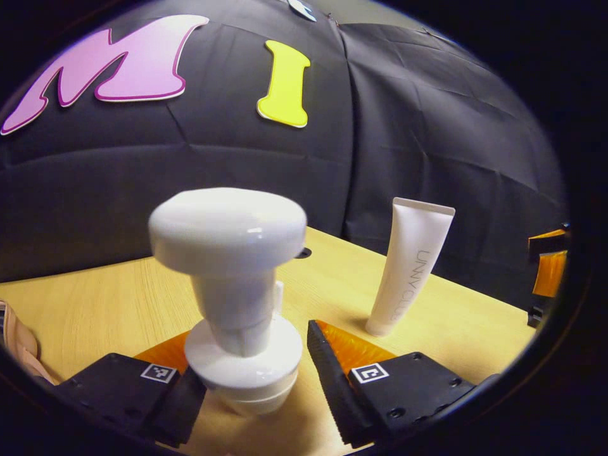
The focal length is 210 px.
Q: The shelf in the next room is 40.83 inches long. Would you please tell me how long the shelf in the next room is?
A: 40.83 inches
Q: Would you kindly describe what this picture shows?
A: A gripper with two fingers is positioned around a glossy white object with a wide rounded top on a light wooden table, with a white tube nearby and colourful letters on a dark cloth backdrop.
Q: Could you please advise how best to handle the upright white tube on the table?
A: Grip it gently around the middle so that it isn't squeezed or knocked over.
Q: Estimate the camera's range to the point near (235, 291).
A: 56mm
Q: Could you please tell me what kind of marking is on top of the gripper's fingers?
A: Black-and-white square tags
Q: What is the Euclidean distance between the point near (235, 291) and point (128, 166)?
A: 324mm
